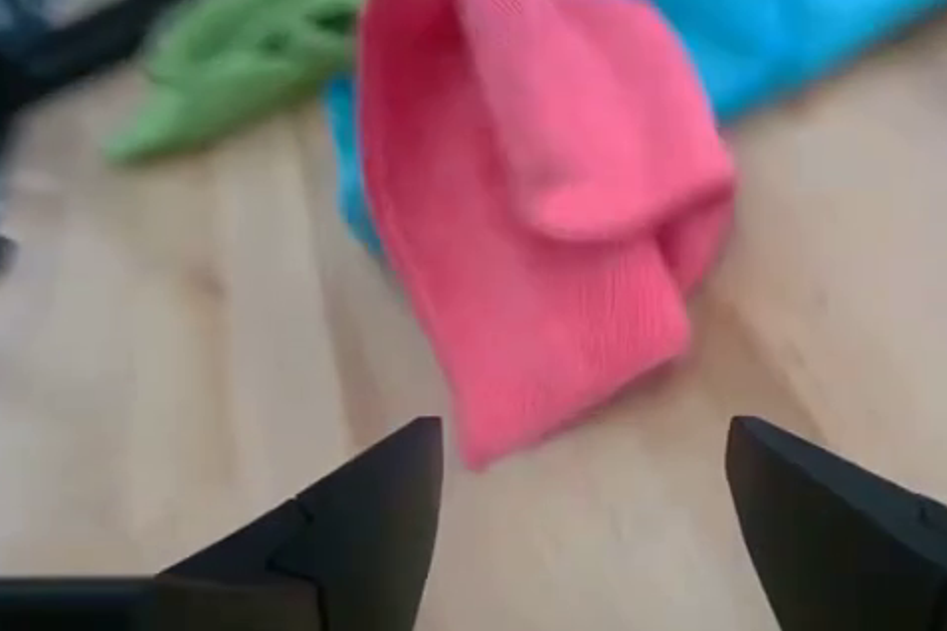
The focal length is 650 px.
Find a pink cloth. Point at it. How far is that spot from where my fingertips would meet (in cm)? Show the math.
Where the fingertips would meet: at (598, 439), depth ≈ 10.9 cm
Pink cloth: at (540, 188), depth ≈ 20.6 cm
Ahead = object depth - fingertip depth = 20.6 - 10.9 = 9.7 cm
Right of the fingertips ≈ -0.9 cm
Down from the fingertips ≈ -6.4 cm
Total distance = √(ahead² + right² + down²) = √(9.7² + (-0.9)² + (-6.4)²) = 11.7 cm
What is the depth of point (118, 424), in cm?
27.1
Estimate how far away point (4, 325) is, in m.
0.330
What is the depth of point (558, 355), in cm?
21.4
